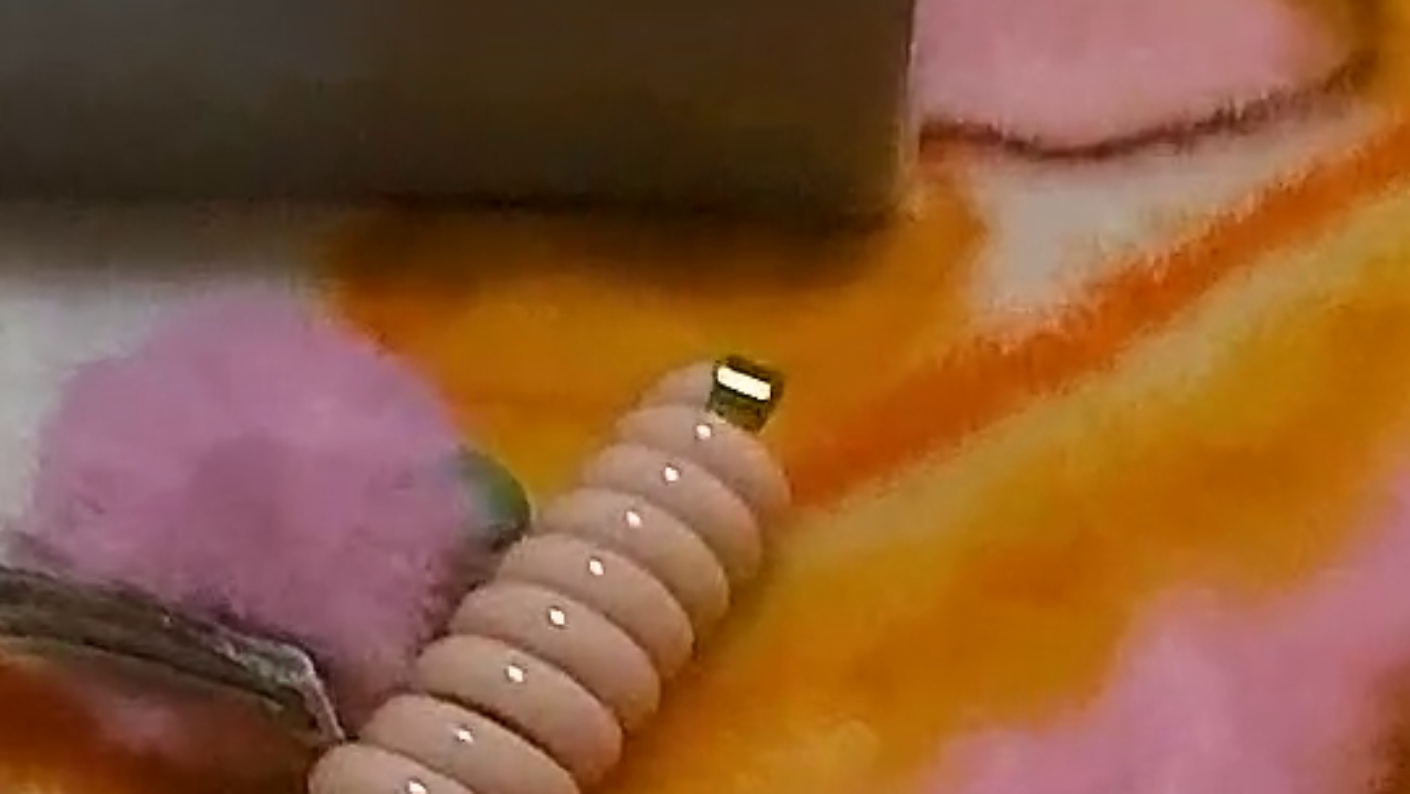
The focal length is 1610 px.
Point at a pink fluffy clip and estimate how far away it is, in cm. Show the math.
Position in the image: (199, 523)
Edge pixels: (58, 407), (328, 736)
Size in pixels = √((328 - 58)² + (736 - 407)²) = 426 px
Physical size ≈ 3.4 cm
Distance from the camera = focal length · physical size / size in pixels = 1610 · 3.4 / 426 = 12.8 cm
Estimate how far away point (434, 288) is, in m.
0.17
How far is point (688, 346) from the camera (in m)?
0.16
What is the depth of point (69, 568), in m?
0.12
